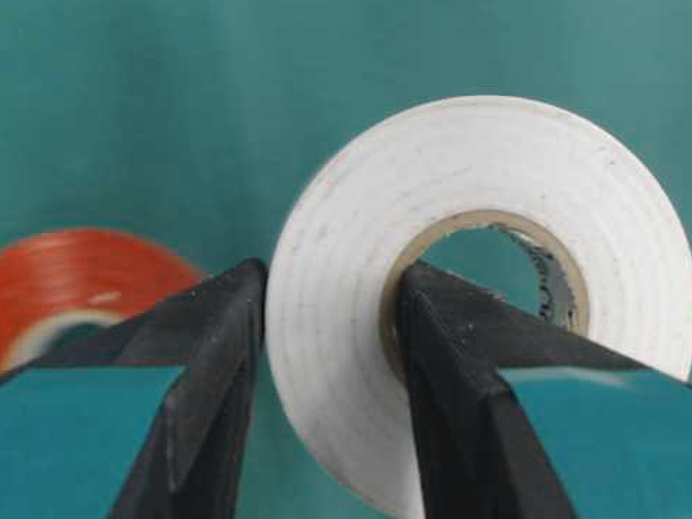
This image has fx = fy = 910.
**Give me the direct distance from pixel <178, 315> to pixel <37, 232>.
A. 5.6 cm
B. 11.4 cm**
B

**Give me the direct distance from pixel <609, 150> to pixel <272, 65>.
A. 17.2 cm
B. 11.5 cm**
B

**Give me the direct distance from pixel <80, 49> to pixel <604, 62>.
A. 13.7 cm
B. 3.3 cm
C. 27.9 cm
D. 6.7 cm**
A

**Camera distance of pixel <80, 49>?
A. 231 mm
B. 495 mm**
A

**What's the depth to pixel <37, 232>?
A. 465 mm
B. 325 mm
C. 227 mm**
C

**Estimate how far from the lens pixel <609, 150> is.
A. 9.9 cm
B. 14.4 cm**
B

